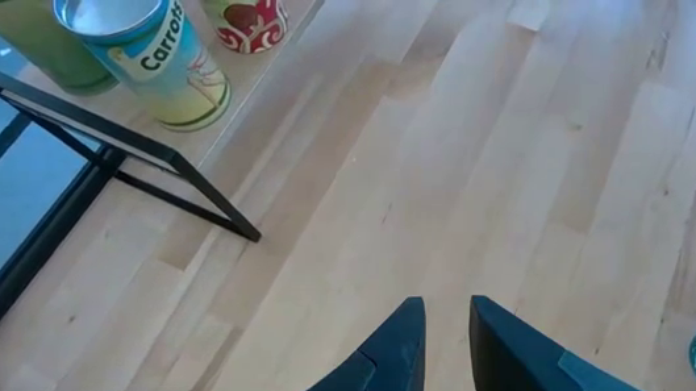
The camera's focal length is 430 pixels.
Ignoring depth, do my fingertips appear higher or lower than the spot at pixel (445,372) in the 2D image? higher
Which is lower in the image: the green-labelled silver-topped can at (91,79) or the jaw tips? the jaw tips
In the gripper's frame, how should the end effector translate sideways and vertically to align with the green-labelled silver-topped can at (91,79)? left: 26.4 centimetres, then up: 6.2 centimetres
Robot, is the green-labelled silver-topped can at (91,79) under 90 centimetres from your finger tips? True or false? true
